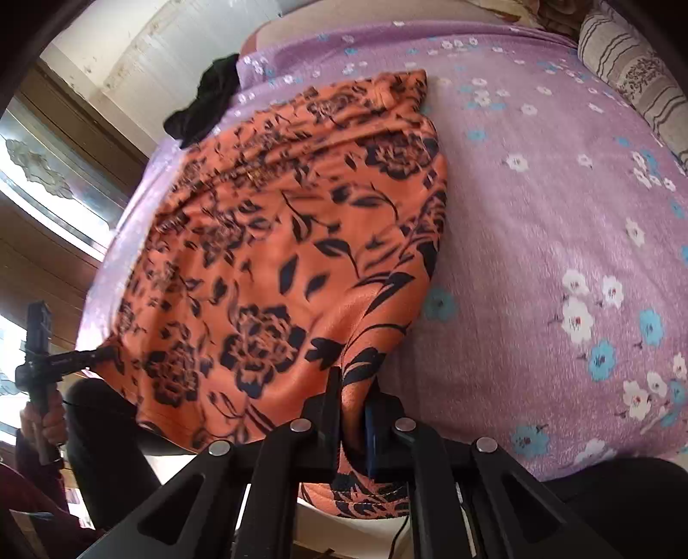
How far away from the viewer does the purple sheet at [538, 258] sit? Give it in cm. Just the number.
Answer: 13.6
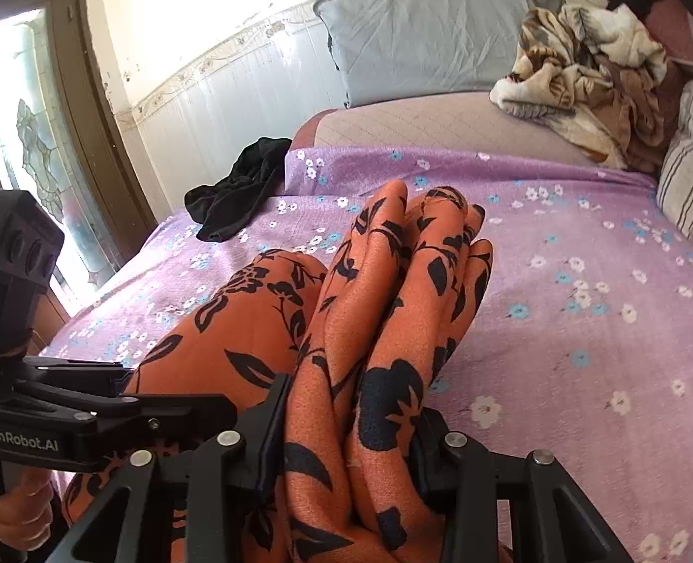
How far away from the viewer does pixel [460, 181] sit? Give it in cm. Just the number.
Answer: 52.0
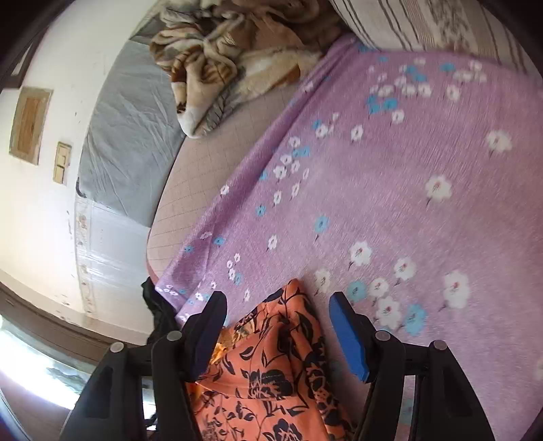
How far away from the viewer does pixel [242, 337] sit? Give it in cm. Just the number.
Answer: 28.7
